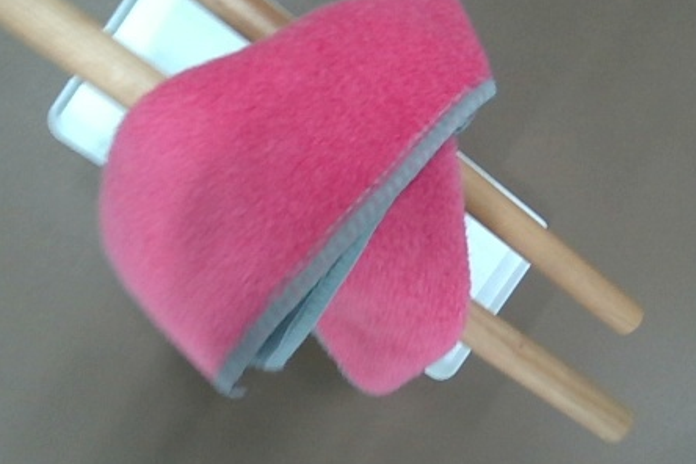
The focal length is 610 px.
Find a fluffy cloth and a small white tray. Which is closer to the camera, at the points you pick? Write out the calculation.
Fluffy cloth: pixel (257, 170), depth ≈ 15.7 cm
Small white tray: pixel (159, 21), depth ≈ 27.6 cm
Compare the depths: 15.7 < 27.6
Closer to the camera: fluffy cloth
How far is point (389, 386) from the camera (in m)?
0.230
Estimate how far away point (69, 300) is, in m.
0.294
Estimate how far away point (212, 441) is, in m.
0.325
